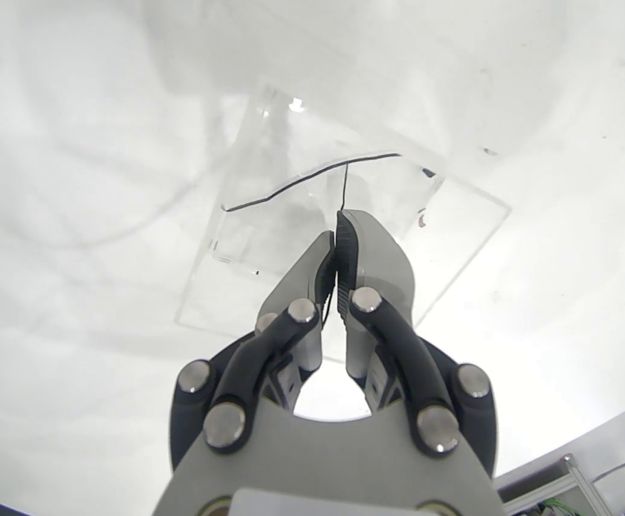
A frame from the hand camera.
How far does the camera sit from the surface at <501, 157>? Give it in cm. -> 12.9 cm.
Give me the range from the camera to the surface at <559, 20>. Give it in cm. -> 9.7 cm.
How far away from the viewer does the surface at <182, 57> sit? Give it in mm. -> 99 mm.
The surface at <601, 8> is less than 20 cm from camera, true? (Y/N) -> Y.
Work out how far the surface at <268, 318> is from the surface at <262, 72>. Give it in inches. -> 3.5 in.
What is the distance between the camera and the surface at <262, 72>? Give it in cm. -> 10.4 cm.
